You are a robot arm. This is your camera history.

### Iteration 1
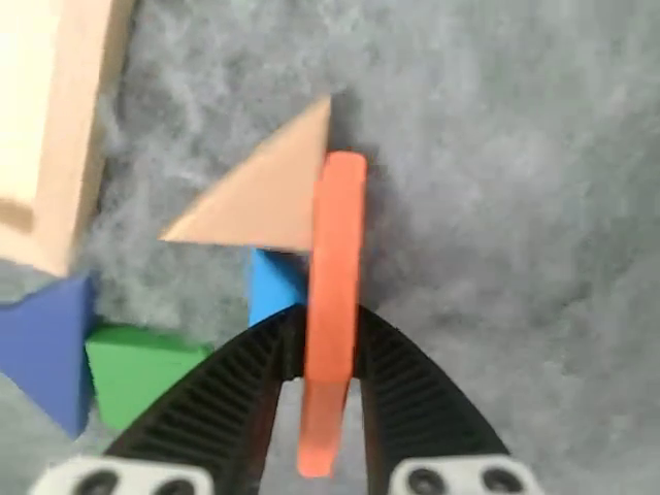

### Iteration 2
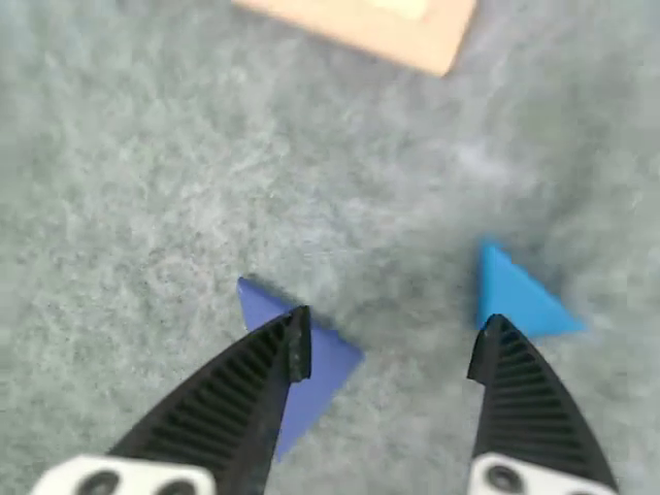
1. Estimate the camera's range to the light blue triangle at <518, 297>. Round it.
15 centimetres
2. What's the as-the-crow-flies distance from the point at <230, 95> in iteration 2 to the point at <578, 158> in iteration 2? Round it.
11 centimetres
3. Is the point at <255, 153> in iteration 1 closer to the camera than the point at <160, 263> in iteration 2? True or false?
true
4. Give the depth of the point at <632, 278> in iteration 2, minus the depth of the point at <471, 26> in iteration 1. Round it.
7 centimetres
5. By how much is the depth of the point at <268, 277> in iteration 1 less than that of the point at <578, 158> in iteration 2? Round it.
3 centimetres
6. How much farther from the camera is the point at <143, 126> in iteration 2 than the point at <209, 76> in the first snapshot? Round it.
3 centimetres
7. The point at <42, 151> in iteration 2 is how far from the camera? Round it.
13 centimetres
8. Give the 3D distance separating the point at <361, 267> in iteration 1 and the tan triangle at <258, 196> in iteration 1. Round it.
3 centimetres
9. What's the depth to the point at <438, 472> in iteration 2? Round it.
18 centimetres
